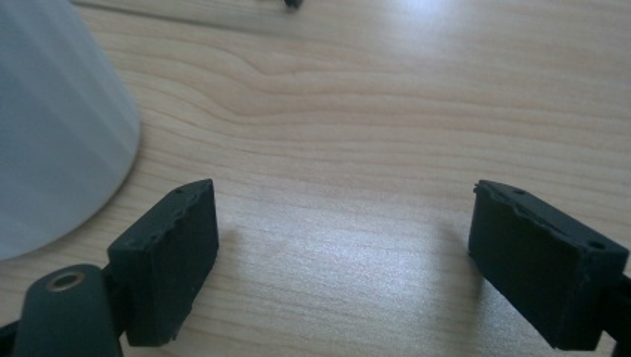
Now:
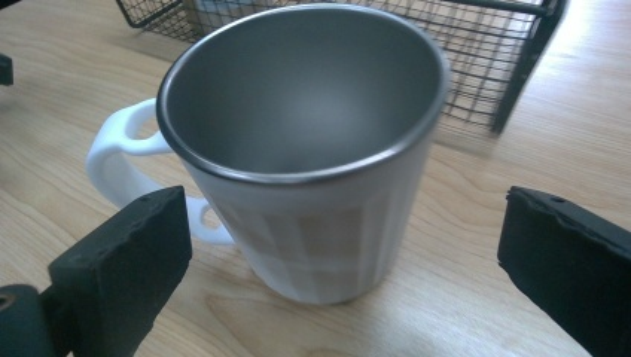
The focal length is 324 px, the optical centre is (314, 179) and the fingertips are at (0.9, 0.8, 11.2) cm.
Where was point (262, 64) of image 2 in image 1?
out of view
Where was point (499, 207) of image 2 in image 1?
[284, 90]
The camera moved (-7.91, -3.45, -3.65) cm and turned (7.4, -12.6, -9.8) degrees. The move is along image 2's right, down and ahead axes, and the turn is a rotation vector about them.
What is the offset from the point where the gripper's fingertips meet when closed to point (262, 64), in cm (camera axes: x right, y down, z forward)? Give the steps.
In image 1: out of view, so can't triangulate
Depth by eye ≈ 12.3 cm
Right of the camera = (x - centre x) × depth / focal length = (262 - 314) × 12.3 / 324 = -2.0 cm
Down from the camera = (y - centre y) × depth / focal length = (64 - 179) × 12.3 / 324 = -4.4 cm
Offset = (right, down, depth) - fingertips = (-2.0, -4.4, 12.3) - (0.9, 0.8, 11.2) = (-2.9, -5.2, 1.1) cm
Between the fingers? no
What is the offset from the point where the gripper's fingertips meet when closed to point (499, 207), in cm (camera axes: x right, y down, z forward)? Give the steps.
In image 1: (284, 90)
Lens distortion: small
Without the rotation = (284, 90) rotated by (-7.4, 12.6, 9.8) degrees = (367, 135)
Disparity in x = 367 - 499 = -132 px
Pixels from centre = 367 - 314 = 53 px
Depth = (focal length × move right - pixels from centre × move ahead) / disparity = (324 × (-7.91) - 53 × (-3.65)) / (-132) = (-2562.84 - (-193.45)) / (-132) = -2369.39 / (-132) = 17.9 cm
Right of the camera = (x - centre x) × depth / focal length = (499 - 314) × 17.9 / 324 = 10.2 cm
Down from the camera = (y - centre y) × depth / focal length = (207 - 179) × 17.9 / 324 = 1.5 cm
Offset = (right, down, depth) - fingertips = (10.2, 1.5, 17.9) - (0.9, 0.8, 11.2) = (9.3, 0.7, 6.7) cm
Between the fingers? no
